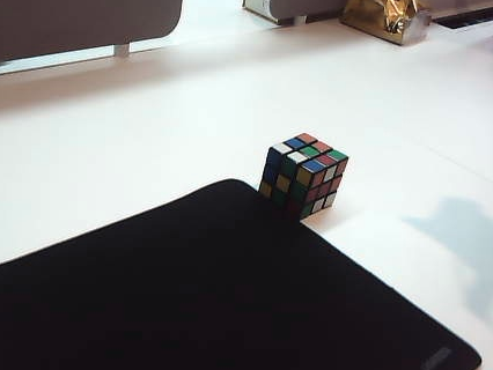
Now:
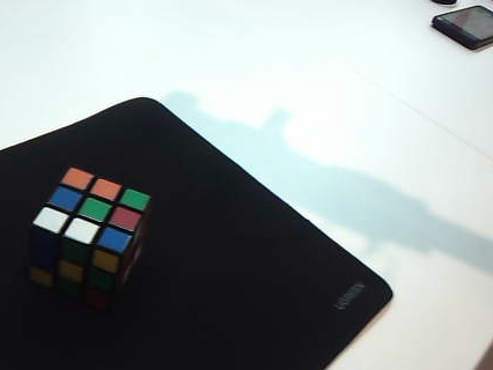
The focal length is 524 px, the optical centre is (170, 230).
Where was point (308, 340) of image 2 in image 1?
out of view
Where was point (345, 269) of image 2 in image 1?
[430, 335]
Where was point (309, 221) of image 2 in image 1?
[392, 288]
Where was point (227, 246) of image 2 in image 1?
[310, 309]
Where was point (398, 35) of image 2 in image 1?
[481, 118]
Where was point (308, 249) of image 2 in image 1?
[391, 314]
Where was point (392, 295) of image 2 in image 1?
[481, 360]
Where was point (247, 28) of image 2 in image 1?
[327, 118]
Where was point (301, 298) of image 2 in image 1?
[385, 360]
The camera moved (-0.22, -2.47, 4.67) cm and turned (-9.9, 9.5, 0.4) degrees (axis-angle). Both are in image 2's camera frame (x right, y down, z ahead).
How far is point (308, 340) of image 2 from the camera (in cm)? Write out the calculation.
Match in image 1: out of view, so can't triangulate
Depth by eye ≈ 35.8 cm
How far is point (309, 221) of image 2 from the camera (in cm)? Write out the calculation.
Match in image 1: (392, 288)
Lens distortion: small
Corrected for the turn = (392, 288) rotated by (9.9, -9.5, -0.4) degrees = (295, 195)
Parallax in y = 195 − 221 = -26 px
Pixels from centre = 195 − 230 = -35 px
Depth = (focal length × move down − pixels from centre × move ahead) / parallax = (524 × (-2.47) − (-35) × 4.67) / (-26) = (-1294.28 − (-163.45)) / (-26) = -1130.83 / (-26) = 43.5 cm
